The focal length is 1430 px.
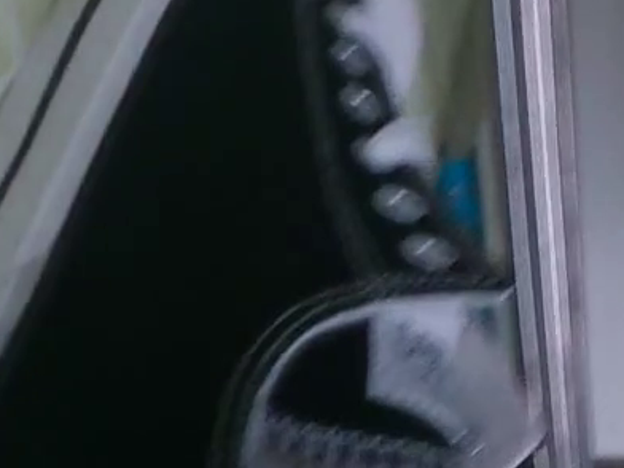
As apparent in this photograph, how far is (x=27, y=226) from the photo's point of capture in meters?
0.24

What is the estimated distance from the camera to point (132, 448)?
0.21 m

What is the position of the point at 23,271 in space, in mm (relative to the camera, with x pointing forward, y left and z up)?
(226, 46, -6)

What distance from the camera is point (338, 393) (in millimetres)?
256

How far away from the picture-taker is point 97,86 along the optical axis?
265 millimetres

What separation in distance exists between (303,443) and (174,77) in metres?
0.07

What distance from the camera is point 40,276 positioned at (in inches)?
8.87

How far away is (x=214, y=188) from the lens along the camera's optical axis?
9.96 inches

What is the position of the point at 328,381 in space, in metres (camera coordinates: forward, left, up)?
(0.255, -0.003, -0.026)

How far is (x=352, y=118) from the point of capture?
0.29 meters

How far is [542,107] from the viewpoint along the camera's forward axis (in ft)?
1.93

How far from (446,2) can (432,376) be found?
0.47 m

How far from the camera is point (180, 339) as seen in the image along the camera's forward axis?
22.5 centimetres

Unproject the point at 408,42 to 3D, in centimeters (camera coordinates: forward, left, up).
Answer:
(37.2, -2.5, 4.9)

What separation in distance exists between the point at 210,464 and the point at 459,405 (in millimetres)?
76
